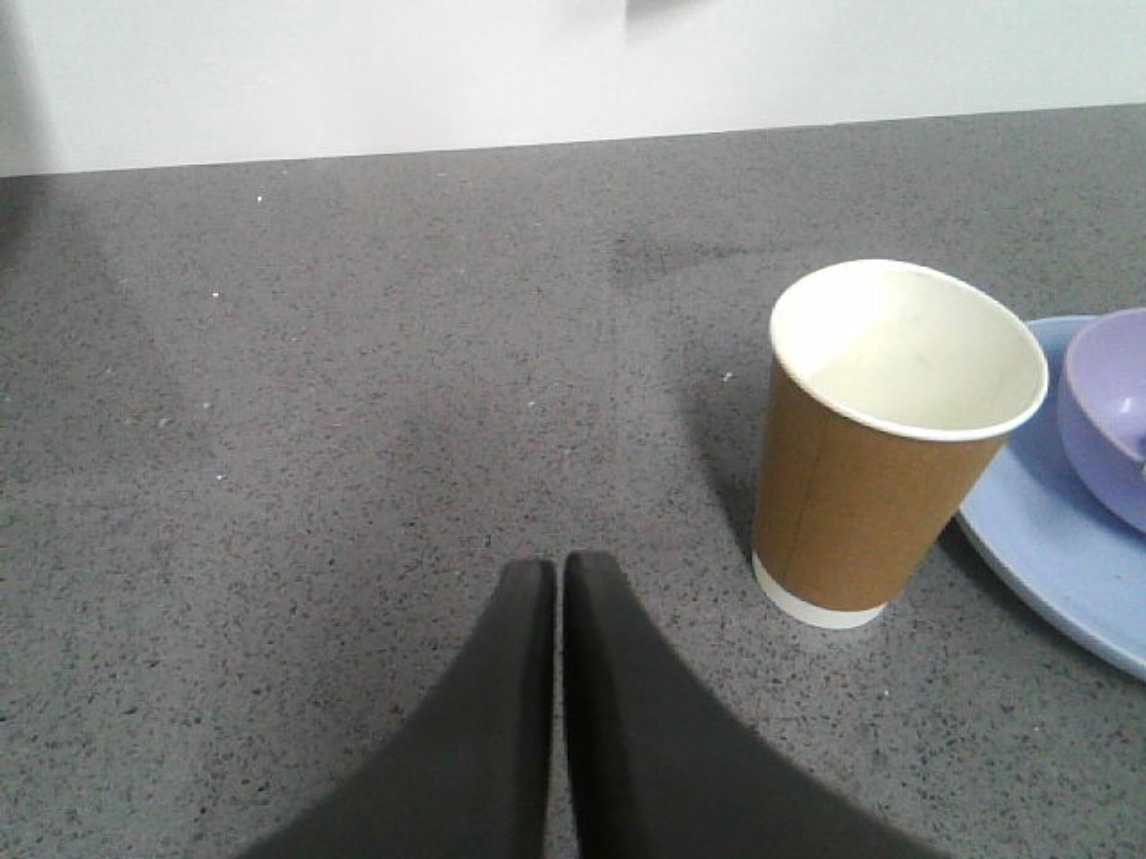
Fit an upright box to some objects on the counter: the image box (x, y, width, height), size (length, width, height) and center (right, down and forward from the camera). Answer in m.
brown paper cup: [752, 259, 296, 369], [0.086, 0.083, 0.128], [0.110, 0.015, 0.343] m

